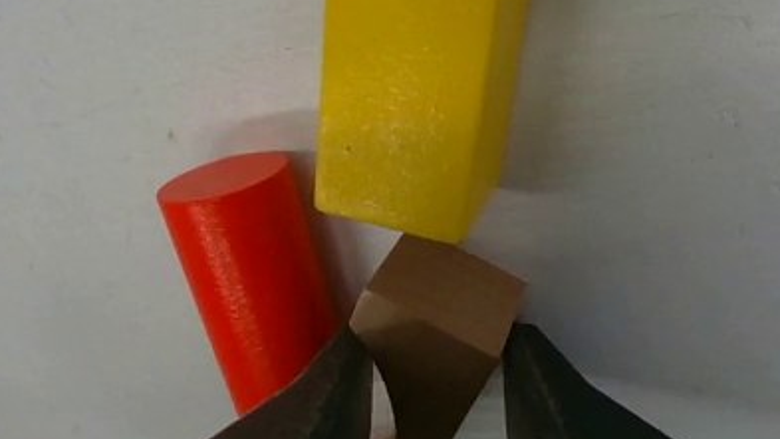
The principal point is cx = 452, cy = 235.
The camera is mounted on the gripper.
In cm, how far is the red cylinder from the fingertips along x, y and z, given camera axes x right, y down, z forward? Positive values mean it lies in that axis's positive direction from the fingertips.
(-3.6, -2.1, -1.6)
